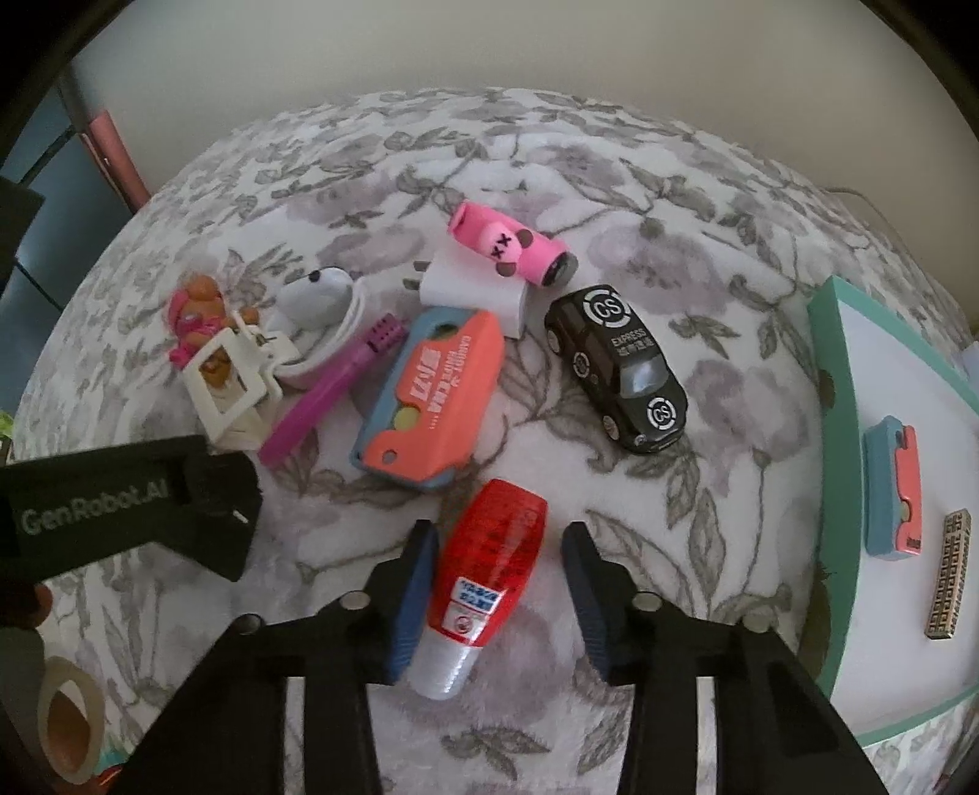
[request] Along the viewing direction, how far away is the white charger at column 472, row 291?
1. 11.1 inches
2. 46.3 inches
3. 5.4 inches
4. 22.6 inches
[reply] 3
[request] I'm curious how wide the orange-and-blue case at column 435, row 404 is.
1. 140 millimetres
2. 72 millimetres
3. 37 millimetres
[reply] 3
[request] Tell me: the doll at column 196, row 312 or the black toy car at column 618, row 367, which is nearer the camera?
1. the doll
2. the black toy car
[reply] 2
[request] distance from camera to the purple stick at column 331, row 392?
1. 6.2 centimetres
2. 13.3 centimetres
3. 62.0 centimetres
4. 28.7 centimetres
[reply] 2
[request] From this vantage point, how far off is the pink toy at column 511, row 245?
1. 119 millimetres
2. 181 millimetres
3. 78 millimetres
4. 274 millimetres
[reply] 1
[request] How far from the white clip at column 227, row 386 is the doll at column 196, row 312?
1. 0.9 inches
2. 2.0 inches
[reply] 2
